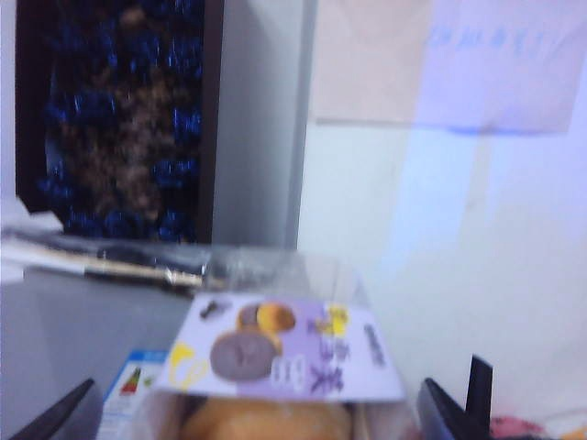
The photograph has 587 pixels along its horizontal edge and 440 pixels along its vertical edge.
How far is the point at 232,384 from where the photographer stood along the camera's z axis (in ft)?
0.331

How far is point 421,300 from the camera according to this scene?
526 mm

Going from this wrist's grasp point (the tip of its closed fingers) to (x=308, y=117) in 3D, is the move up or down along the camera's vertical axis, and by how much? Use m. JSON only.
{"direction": "up", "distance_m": 0.146}

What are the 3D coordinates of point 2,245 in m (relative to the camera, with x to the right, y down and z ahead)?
(-0.219, 0.020, 0.309)

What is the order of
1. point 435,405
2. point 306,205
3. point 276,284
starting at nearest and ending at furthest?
point 435,405, point 276,284, point 306,205

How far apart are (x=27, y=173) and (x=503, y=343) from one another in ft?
2.067

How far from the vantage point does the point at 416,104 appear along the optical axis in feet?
1.490

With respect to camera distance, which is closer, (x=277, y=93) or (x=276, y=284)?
(x=276, y=284)

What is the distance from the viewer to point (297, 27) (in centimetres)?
59.5

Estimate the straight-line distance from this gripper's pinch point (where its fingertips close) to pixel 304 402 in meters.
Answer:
0.014

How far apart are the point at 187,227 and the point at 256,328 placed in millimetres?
415

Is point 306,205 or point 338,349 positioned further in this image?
point 306,205

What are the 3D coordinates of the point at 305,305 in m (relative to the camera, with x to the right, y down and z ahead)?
(0.002, 0.027, 0.130)

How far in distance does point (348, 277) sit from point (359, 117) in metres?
0.189

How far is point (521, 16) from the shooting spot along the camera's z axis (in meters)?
0.439

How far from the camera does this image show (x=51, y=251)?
1.004ft

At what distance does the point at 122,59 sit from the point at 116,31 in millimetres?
34

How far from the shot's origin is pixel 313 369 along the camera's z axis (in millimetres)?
106

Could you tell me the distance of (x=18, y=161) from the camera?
1.569 feet

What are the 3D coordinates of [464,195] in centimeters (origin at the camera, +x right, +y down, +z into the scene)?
(19.5, -2.7, 49.2)

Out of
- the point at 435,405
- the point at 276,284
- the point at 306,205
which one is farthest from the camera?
the point at 306,205

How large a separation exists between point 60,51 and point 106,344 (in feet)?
1.416

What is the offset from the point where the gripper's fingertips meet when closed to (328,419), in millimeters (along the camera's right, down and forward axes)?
(16, 12, 7)

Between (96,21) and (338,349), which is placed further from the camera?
(96,21)

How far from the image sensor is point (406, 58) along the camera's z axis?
440 mm

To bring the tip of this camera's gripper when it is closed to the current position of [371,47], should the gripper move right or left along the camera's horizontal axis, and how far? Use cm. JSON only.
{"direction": "right", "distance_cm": 8.4}

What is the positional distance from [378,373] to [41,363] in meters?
0.170
